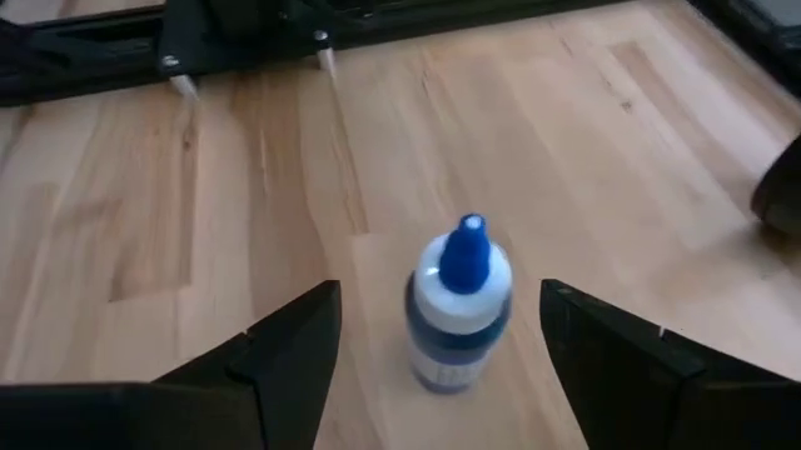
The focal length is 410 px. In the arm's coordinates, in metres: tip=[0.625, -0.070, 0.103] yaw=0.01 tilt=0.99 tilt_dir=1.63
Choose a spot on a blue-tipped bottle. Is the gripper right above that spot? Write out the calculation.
Blue-tipped bottle: at (457, 318)
Going straight down, the gripper lands at: (448, 301)
Gap right in the picture: about 0.002 m
Gap up in the picture: about -0.002 m
Picture right, in the arm's axes = (cos(yaw), sin(yaw)) = (cos(0.01), sin(0.01)) = (1.000, 0.010)
Picture up, in the arm's axes = (-sin(yaw), cos(yaw)) = (-0.010, 1.000)
Move = gap right * picture right + gap up * picture up = 0.002 * (1.000, 0.010) + (-0.002) * (-0.010, 1.000) = (0.002, -0.002) m
Goal = tip + move = (0.625, -0.070) + (0.002, -0.002) = (0.627, -0.072) m
Distance to move = sqrt(0.002^2 + (-0.002)^2) = 0.003 m
Lined up (within 0.02 m)? 0.003 < 0.02, so yes
